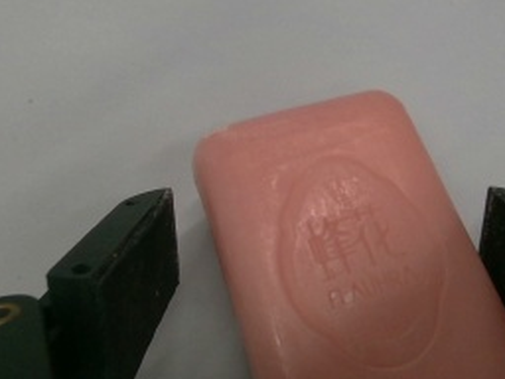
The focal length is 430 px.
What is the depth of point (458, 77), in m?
0.140
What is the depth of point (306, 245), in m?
0.085
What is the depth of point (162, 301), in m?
0.085
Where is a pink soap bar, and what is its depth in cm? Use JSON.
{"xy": [383, 346], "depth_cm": 7.8}
